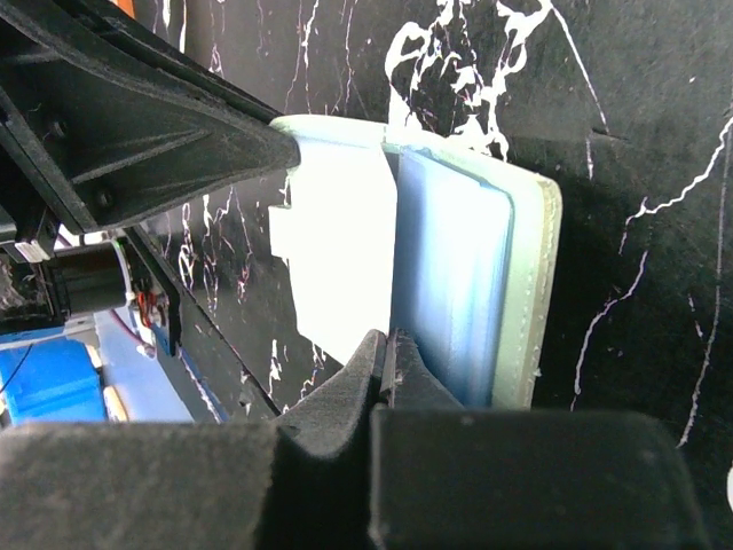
> the depth at the surface at (451, 65)? A rough figure will do.
about 144 millimeters
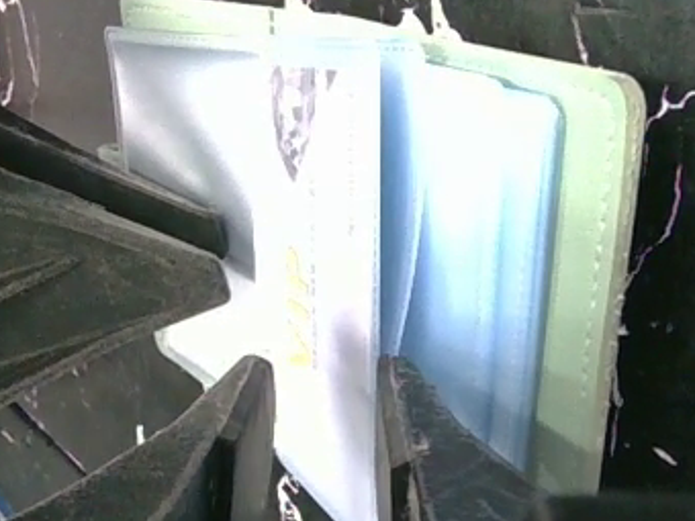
> the depth at the surface at (50, 340)? A rough figure will do.
about 191 millimeters
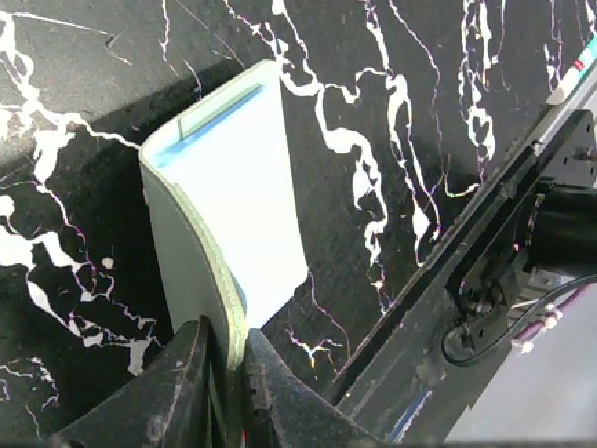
> the depth at the surface at (236, 186)? A rough figure will do.
about 238 millimeters
